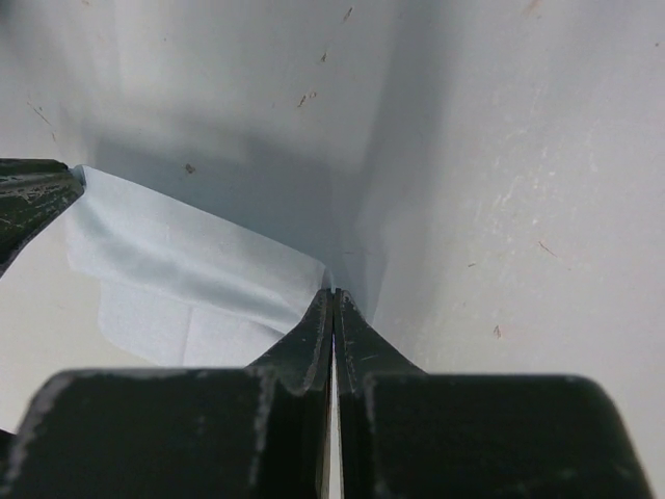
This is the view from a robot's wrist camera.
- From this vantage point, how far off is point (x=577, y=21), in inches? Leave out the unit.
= 4.5
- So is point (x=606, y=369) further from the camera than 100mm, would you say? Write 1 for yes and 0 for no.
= 1
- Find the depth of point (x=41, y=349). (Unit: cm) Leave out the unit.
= 24.9
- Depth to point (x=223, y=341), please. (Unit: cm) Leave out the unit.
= 20.7
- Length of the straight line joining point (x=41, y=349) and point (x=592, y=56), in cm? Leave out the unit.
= 31.3
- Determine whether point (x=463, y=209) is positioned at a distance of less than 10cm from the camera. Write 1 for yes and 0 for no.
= 0
